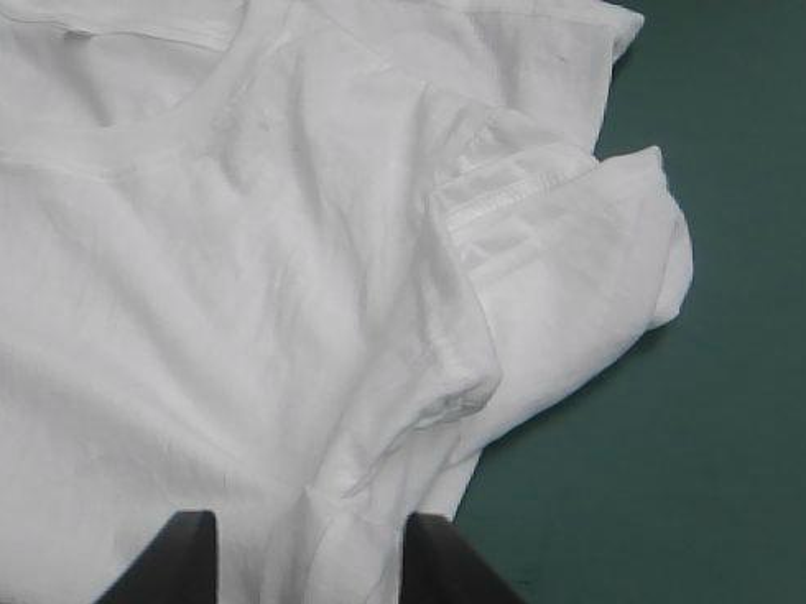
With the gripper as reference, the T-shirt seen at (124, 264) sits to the left.
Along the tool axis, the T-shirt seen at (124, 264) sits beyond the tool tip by 8.6 in.
